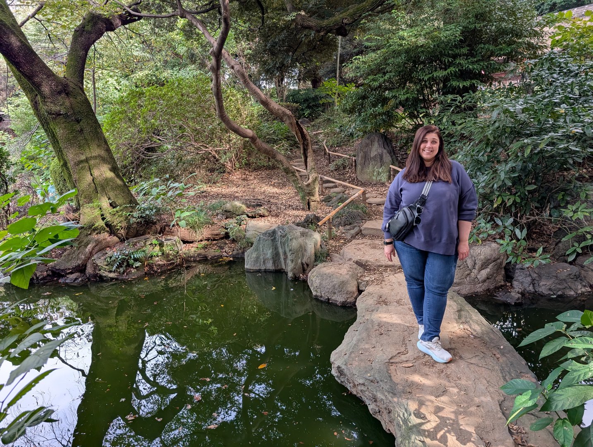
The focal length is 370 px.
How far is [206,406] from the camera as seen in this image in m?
2.95

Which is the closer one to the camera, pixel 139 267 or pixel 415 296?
pixel 415 296

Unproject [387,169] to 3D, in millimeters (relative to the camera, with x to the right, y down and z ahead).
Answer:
(2095, -1250, 8602)

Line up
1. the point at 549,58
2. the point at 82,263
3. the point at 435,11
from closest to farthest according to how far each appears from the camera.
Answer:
1. the point at 549,58
2. the point at 82,263
3. the point at 435,11

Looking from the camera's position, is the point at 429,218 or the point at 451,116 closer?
the point at 429,218

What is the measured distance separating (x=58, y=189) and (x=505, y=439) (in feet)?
25.8

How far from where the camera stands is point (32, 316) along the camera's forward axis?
4.64 metres

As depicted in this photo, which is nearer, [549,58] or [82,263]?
[549,58]

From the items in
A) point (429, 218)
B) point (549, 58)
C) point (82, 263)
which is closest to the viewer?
point (429, 218)

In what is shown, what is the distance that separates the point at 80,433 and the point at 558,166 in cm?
505

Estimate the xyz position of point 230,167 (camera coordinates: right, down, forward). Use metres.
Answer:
(-1.77, -1.50, 10.00)

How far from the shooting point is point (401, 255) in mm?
2574

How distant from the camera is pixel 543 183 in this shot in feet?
14.1

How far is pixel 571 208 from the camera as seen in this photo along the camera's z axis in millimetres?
3666

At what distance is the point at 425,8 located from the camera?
7.51m

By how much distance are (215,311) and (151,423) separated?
75.9 inches

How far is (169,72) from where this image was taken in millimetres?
14016

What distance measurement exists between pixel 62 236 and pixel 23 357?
311cm

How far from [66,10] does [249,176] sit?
16.7 feet

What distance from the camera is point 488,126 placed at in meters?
4.33

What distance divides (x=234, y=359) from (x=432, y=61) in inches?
273

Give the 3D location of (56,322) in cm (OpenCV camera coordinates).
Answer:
(-278, 115, 433)

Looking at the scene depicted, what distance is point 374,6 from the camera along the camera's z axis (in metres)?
8.29
